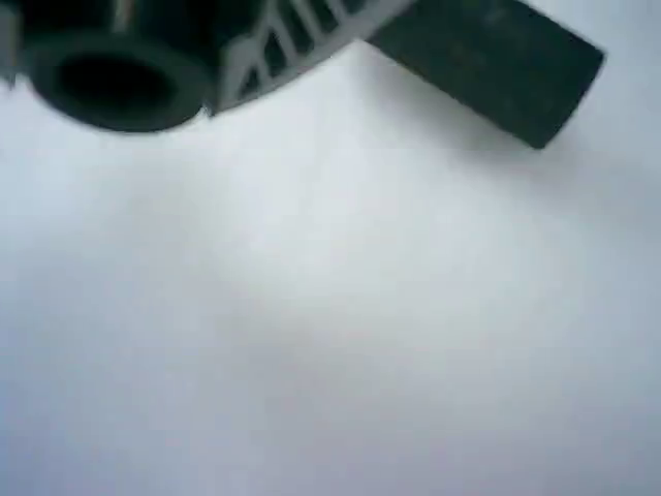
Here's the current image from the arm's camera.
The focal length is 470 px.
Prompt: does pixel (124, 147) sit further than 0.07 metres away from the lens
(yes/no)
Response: Yes.

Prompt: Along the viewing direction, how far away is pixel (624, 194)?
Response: 0.162 metres.

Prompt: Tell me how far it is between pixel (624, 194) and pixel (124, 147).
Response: 0.171 metres.

